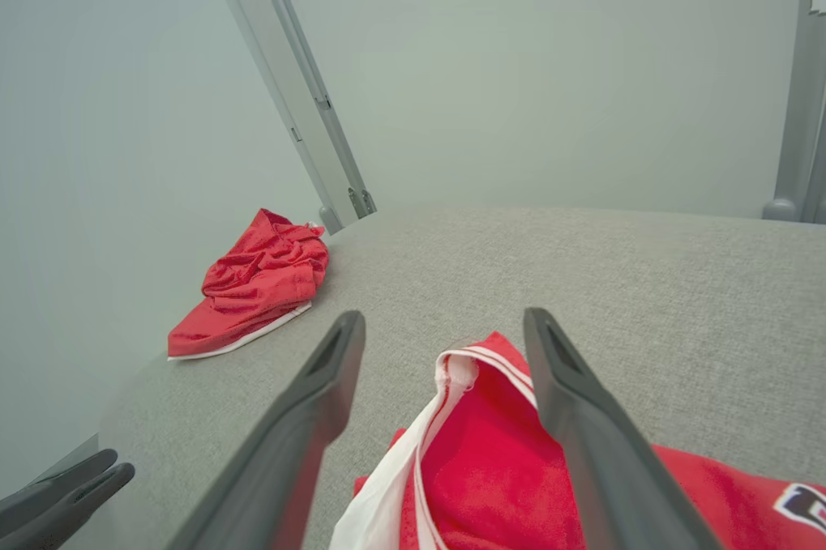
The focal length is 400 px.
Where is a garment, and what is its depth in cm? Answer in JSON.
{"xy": [262, 282], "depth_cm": 40.8}
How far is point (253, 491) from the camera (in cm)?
6.2
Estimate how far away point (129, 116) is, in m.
0.78
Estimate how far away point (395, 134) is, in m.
0.97
